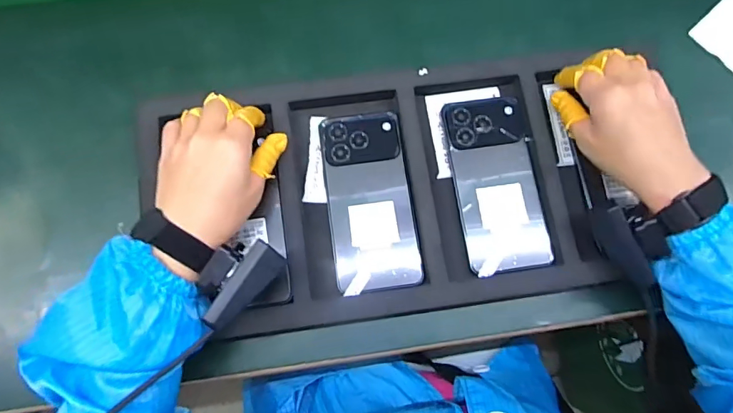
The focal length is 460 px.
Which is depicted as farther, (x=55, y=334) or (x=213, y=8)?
(x=213, y=8)

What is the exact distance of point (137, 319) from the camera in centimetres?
30.9

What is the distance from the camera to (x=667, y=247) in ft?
1.157

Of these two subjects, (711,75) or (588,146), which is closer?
(588,146)

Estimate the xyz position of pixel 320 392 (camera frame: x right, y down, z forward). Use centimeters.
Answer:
(-4.9, 19.9, 49.6)

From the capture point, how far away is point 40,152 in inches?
17.07

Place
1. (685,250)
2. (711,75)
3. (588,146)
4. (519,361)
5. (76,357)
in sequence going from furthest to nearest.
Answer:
(519,361), (711,75), (588,146), (685,250), (76,357)

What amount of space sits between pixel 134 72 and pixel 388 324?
0.347 metres

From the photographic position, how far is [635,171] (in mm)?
361

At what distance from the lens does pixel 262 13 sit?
1.623 ft

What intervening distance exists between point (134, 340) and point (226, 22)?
0.335 metres

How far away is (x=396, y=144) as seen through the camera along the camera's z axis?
424mm

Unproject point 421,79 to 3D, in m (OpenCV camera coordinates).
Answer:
(0.050, -0.117, 0.429)

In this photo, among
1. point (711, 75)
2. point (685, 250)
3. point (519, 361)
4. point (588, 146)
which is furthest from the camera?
point (519, 361)

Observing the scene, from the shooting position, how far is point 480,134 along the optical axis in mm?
426

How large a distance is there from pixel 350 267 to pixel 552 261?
175mm

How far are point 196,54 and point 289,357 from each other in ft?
1.018

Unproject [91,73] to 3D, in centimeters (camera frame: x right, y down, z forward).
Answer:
(-26.8, -13.0, 45.3)

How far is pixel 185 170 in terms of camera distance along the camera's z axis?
1.138 ft

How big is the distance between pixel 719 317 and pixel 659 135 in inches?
5.47

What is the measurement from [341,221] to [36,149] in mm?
294

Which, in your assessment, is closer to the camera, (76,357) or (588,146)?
(76,357)

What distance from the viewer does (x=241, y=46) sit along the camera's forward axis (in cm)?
47.5
